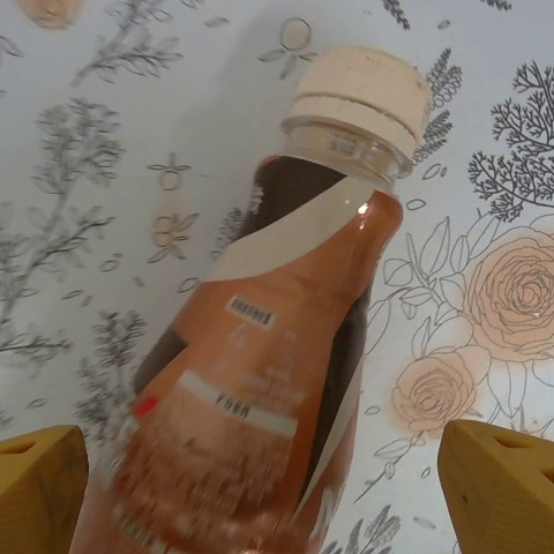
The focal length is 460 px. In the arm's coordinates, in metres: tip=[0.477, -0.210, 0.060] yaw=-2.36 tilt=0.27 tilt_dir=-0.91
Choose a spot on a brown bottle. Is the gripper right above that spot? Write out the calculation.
Brown bottle: pixel (229, 461)
Going straight down, the gripper lands at: (262, 446)
Gap right in the picture: about -0.007 m
Gap up in the picture: about 0.001 m
Picture right, in the arm's axes = (cos(yaw), sin(yaw)) = (cos(-2.36), sin(-2.36)) = (-0.710, -0.704)
Picture up, in the arm's axes = (-sin(yaw), cos(yaw)) = (0.704, -0.710)
Move = gap right * picture right + gap up * picture up = -0.007 * (-0.710, -0.704) + 0.001 * (0.704, -0.710) = (0.006, 0.004) m
New position = tip + move = (0.477, -0.210) + (0.006, 0.004) = (0.483, -0.206) m
Distance to move = sqrt(0.006^2 + 0.004^2) = 0.007 m
Lined up (within 0.02 m)? 0.007 < 0.02, so yes
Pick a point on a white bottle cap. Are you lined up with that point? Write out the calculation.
White bottle cap: pixel (365, 89)
Going straight down, the gripper lands at: (262, 446)
Gap right in the picture: about 0.024 m
Gap up in the picture: about 0.072 m
Picture right, in the arm's axes = (cos(yaw), sin(yaw)) = (cos(-2.36), sin(-2.36)) = (-0.710, -0.704)
Picture up, in the arm's axes = (-sin(yaw), cos(yaw)) = (0.704, -0.710)
Move = gap right * picture right + gap up * picture up = 0.024 * (-0.710, -0.704) + 0.072 * (0.704, -0.710) = (0.034, -0.068) m
New position = tip + move = (0.477, -0.210) + (0.034, -0.068) = (0.511, -0.278) m
Distance to move = sqrt(0.034^2 + (-0.068)^2) = 0.076 m
Lined up (within 0.02 m)? 0.076 >= 0.02, so no
